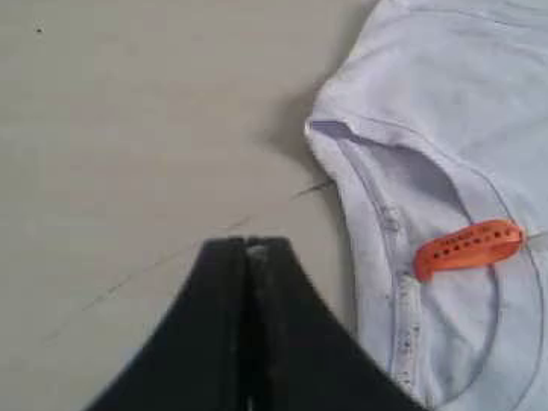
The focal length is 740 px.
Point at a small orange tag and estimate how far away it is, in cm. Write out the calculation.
Position in the image: (485, 243)
Edges: (415, 262), (523, 233)
Span in pixels = sqrt((523 - 415)**2 + (262 - 233)**2) = 112 px
Physical span ~ 4.9 cm
Distance = focal length * physical span / span in pixels = 740 * 4.9 / 112 = 32.4 cm
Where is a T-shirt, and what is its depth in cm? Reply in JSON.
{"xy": [538, 84], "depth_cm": 44.8}
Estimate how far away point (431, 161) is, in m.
0.387
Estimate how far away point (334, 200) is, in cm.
37.7
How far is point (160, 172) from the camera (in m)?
0.401
